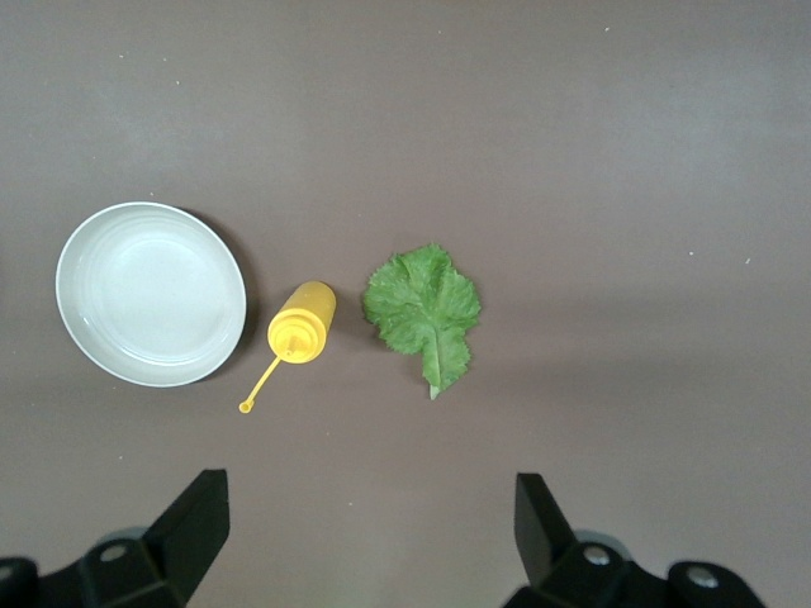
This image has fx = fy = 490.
- If someone who confuses left with right were asked to point at the object on the right here, which would they point at, the yellow squeeze bottle seen at (299, 326) or the leaf?
- The yellow squeeze bottle
- An arrow in the image starts at the yellow squeeze bottle seen at (299, 326) and ends at the leaf. Ignoring vertical movement, which way does it point, right or left?
- Right
